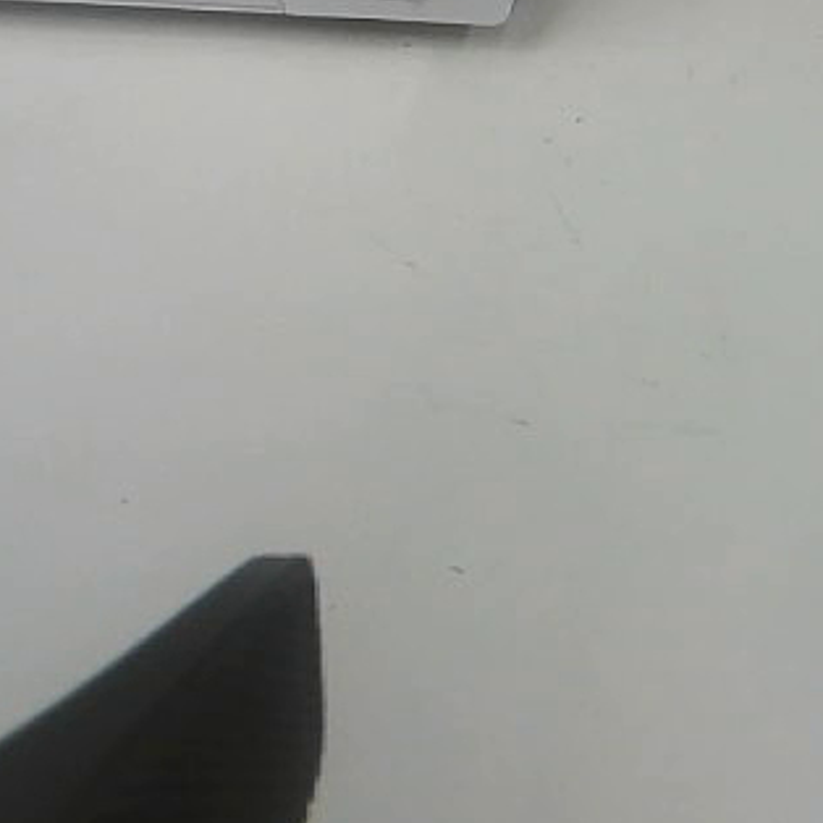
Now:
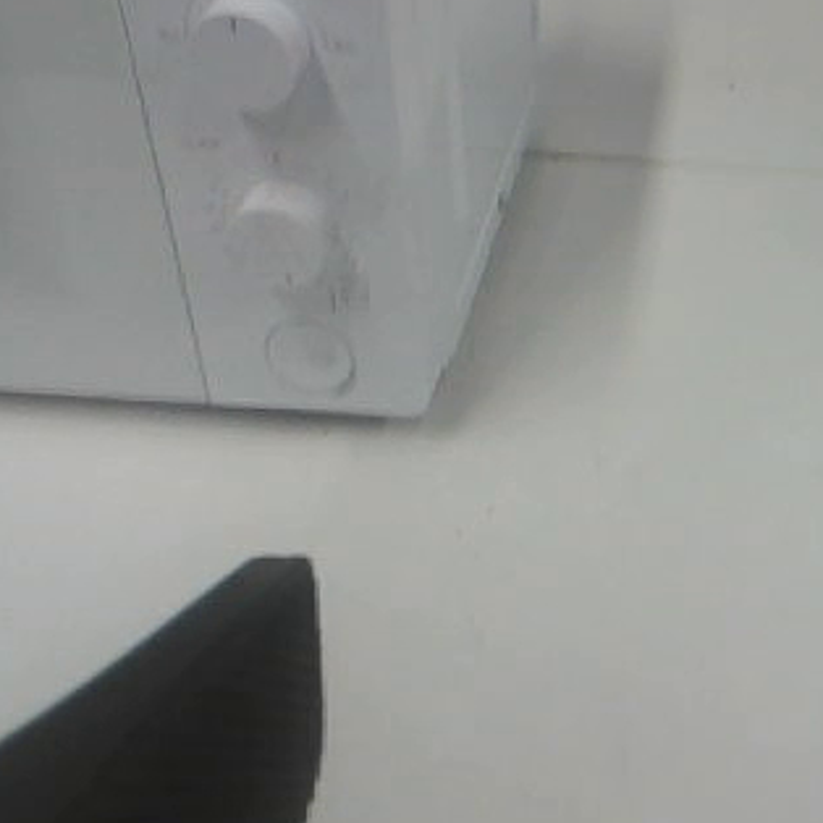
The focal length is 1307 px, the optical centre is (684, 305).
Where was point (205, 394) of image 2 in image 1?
[279, 5]
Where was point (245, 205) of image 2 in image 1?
out of view
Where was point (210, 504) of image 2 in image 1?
[295, 118]
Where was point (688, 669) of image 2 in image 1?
[781, 275]
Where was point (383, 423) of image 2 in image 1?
[463, 37]
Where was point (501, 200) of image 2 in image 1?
out of view
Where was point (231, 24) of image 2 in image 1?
out of view
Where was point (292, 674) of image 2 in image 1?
on the gripper
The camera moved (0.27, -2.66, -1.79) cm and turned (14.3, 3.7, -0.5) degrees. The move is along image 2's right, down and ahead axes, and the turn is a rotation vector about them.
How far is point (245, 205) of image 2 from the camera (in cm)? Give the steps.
Same point in image 1: out of view, so can't triangulate
Estimated depth ≈ 47.9 cm
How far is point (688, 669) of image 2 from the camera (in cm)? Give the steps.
Same point in image 1: (781, 275)
Lens distortion: small
Without the rotation = (781, 275) rotated by (-14.3, -3.7, 0.5) degrees = (696, 607)
Parallax in y = 607 - 669 = -62 px
Pixels from centre = 607 - 305 = 302 px
Depth = (focal length * move down - pixels from centre * move ahead) / parallax = (1307 * (-2.66) - 302 * (-1.79)) / (-62) = (-3476.62 - (-540.58)) / (-62) = -2936.04 / (-62) = 47.4 cm
